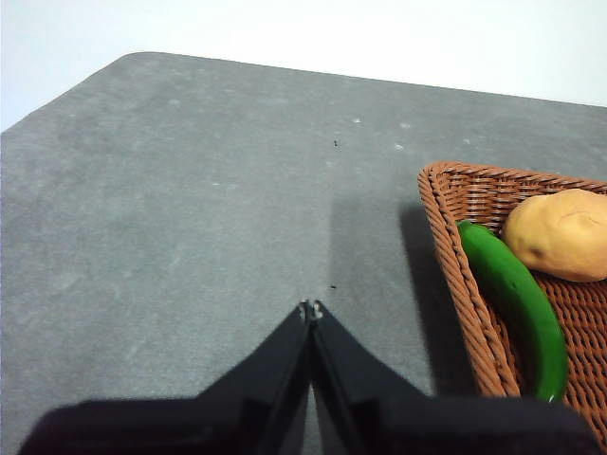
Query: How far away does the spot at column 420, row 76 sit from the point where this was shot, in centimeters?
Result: Maybe 72.2 centimeters.
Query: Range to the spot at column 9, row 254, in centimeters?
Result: Around 29.9 centimeters.
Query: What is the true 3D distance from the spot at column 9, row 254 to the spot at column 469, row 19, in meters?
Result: My estimate is 0.672 meters.
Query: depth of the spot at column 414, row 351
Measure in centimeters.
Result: Its depth is about 27.1 centimeters.
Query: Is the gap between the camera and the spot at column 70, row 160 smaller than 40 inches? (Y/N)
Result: Y
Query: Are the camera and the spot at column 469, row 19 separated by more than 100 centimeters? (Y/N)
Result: N
